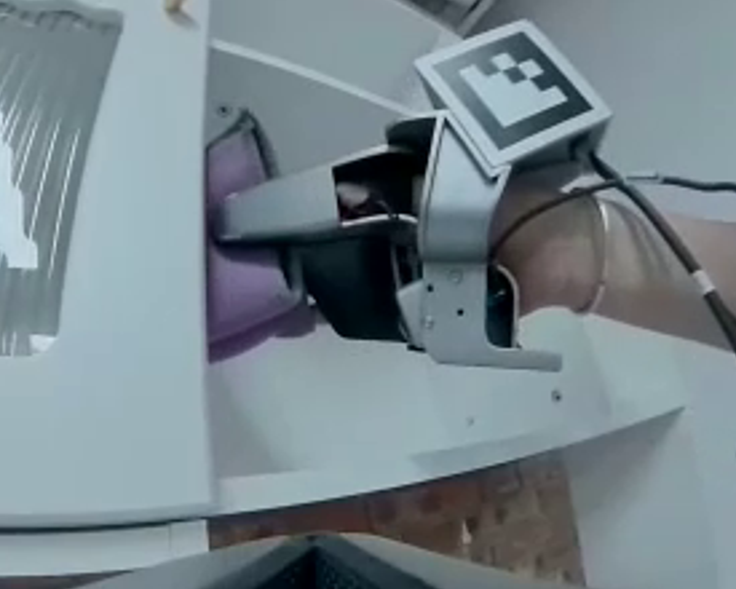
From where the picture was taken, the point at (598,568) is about 59.3cm away.
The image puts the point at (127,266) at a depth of 15.3cm.
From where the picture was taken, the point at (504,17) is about 131.3cm away.
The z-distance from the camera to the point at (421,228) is 16.2cm.
